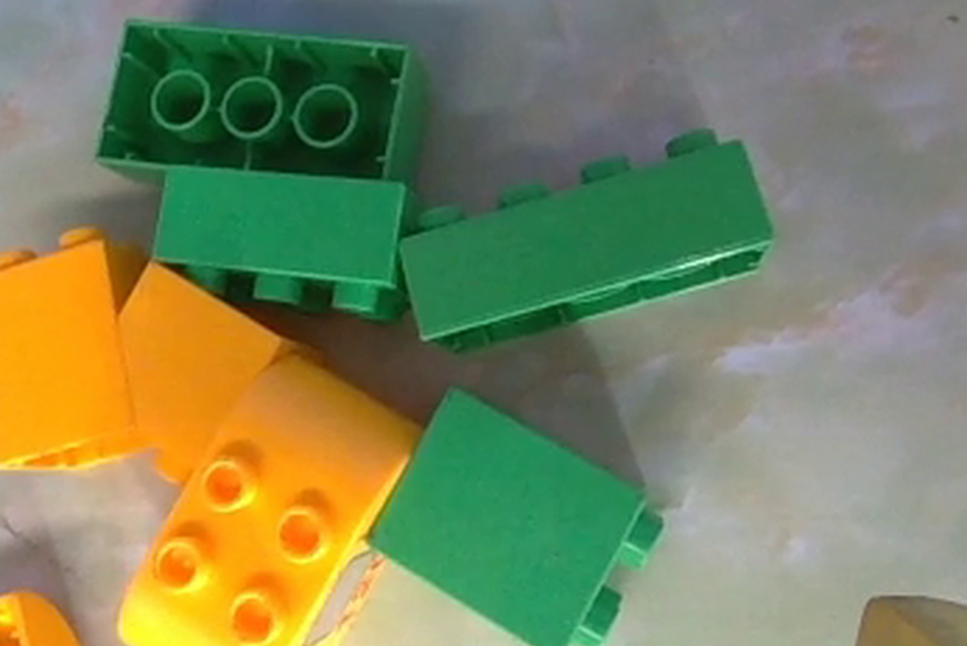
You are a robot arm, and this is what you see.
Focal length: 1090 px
If a cover slid in from the right edge of the image, would the orange-yellow brick at [244, 597] be hidden after or before the green brick at [498, 515]?
after
Held up as a printed transparency and seen from its printed side, which side of the green brick at [498, 515] would the orange-yellow brick at [244, 597] be on, left or right?
left
